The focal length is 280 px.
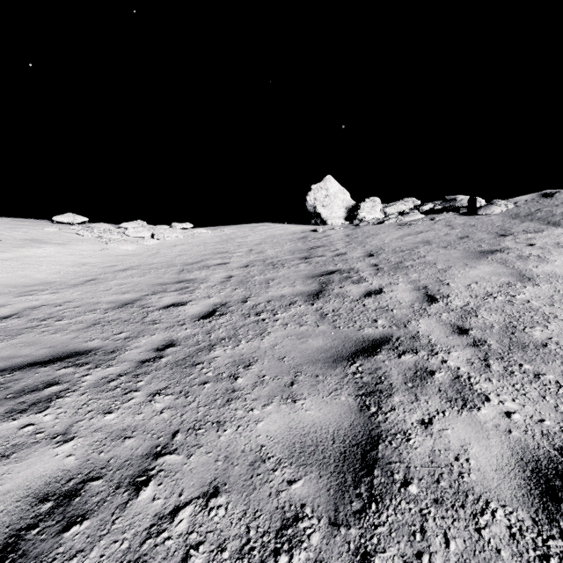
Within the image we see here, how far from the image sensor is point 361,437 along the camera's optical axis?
2.15m

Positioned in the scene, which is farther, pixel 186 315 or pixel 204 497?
pixel 186 315

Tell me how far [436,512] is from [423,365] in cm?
165

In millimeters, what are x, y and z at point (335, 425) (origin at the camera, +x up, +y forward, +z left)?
(-1169, 2287, -440)

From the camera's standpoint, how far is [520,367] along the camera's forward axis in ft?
9.55

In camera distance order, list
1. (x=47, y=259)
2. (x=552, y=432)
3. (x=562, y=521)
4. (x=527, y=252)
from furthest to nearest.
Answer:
1. (x=47, y=259)
2. (x=527, y=252)
3. (x=552, y=432)
4. (x=562, y=521)

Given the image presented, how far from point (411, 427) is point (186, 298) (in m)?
5.26

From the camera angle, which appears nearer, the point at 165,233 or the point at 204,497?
the point at 204,497

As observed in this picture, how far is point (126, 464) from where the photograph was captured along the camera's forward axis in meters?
2.07

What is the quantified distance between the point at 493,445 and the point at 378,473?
893 mm

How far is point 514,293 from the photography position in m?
4.96

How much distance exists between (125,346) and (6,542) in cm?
268

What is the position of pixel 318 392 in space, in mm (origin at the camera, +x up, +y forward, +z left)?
(-1072, 2713, -352)

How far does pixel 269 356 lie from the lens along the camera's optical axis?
3.54 meters

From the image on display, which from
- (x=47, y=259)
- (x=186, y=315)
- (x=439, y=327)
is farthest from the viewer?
(x=47, y=259)

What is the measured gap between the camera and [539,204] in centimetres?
1191

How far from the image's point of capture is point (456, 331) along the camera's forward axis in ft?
12.5

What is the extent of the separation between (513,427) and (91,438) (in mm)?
3357

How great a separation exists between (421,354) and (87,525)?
3260 mm

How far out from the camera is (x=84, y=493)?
73.5 inches

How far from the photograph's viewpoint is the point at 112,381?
3.20 m

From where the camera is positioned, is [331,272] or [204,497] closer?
[204,497]

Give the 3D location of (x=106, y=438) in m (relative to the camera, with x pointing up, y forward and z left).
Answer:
(-1.31, 2.34, 1.46)
